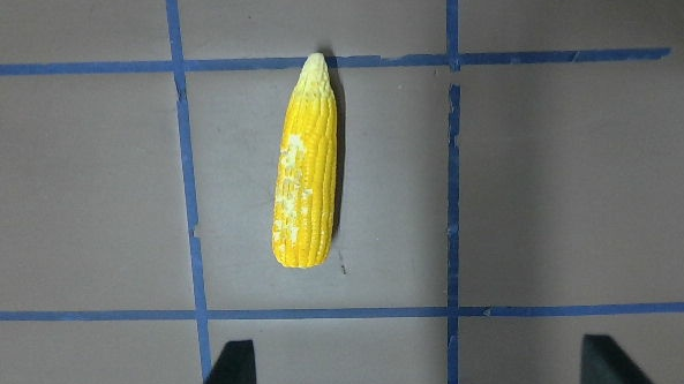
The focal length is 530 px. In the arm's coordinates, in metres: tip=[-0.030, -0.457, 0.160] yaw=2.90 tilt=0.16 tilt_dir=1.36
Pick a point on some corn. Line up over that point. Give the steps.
Corn: pixel (306, 168)
Spot straight below the gripper: (386, 145)
Gap right in the image ≈ -0.060 m
Gap up in the image ≈ -0.011 m
Image right, in the arm's axes = (cos(yaw), sin(yaw)) = (cos(2.90), sin(2.90)) = (-0.971, 0.239)
Image up, in the arm's axes = (-sin(yaw), cos(yaw)) = (-0.239, -0.971)
Move = gap right × image right + gap up × image up = -0.060 × (-0.971, 0.239) + (-0.011) × (-0.239, -0.971) = (0.061, -0.004) m
Goal = tip + move = (-0.030, -0.457) + (0.061, -0.004) = (0.031, -0.461) m
Length of the move = √(0.061² + (-0.004)²) = 0.061 m
Already lined up (within 0.02 m)? 0.061 ≥ 0.02, so no
